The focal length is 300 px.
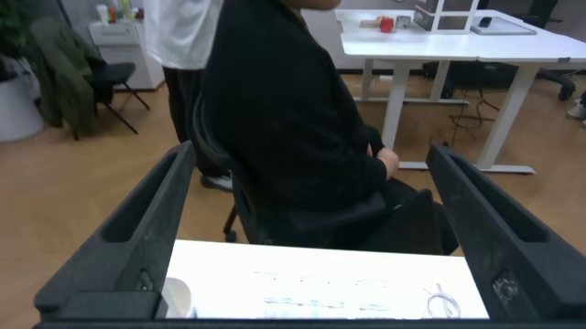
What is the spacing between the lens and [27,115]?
2.149 m

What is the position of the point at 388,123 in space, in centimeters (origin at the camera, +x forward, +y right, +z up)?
(162.6, 55.7, 21.9)

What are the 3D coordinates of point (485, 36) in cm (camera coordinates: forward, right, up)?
(157.8, 106.9, 68.9)

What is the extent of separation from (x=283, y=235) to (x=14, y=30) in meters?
2.418

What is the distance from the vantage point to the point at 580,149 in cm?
194.2

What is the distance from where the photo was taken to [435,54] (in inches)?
52.57

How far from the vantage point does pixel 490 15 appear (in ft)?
6.366

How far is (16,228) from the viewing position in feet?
4.876

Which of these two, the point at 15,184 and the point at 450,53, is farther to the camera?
the point at 15,184

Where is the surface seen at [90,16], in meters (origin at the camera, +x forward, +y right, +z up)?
(2.600, -1.753, 1.306)

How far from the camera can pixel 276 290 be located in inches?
17.19

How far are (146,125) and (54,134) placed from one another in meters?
0.683

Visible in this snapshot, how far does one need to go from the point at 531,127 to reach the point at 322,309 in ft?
8.357

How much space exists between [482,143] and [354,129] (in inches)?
73.32

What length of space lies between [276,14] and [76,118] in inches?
81.89

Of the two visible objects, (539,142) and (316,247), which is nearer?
(316,247)

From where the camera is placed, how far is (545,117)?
229.4cm

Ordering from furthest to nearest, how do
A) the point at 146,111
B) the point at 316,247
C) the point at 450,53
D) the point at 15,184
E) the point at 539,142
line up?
the point at 146,111 > the point at 539,142 > the point at 15,184 > the point at 450,53 > the point at 316,247

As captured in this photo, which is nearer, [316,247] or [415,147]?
[316,247]

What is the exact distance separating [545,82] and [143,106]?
149.42 inches

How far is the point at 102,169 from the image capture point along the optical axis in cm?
187.2

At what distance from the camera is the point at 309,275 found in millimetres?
455

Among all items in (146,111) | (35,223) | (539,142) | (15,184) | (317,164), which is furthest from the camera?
(146,111)
